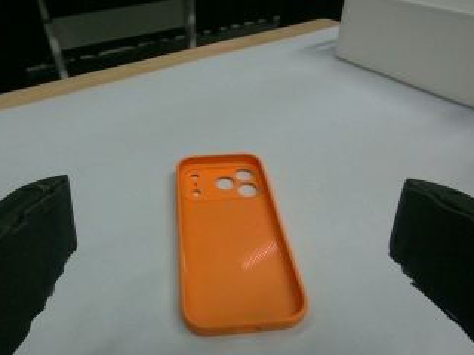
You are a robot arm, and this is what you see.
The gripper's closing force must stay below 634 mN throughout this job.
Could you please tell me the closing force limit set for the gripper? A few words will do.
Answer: Below 634 mN
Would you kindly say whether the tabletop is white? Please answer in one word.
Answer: Yes
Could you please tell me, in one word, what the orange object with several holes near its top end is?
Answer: Case
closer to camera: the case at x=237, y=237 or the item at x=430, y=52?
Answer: the case
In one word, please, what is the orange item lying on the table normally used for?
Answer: Protection
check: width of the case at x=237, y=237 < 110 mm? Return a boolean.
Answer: true
